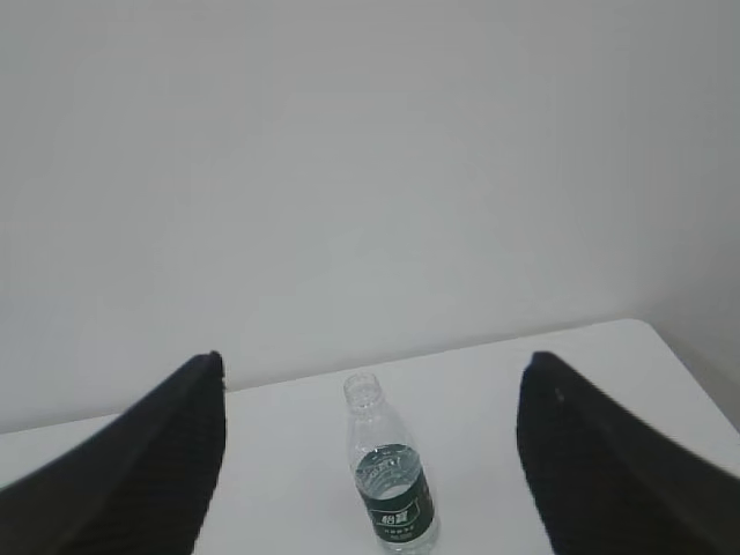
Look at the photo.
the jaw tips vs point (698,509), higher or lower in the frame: higher
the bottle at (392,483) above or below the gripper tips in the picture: below
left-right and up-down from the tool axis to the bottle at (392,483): right by 0.9 in, down by 11.3 in
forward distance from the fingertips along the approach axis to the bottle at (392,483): 9.6 in
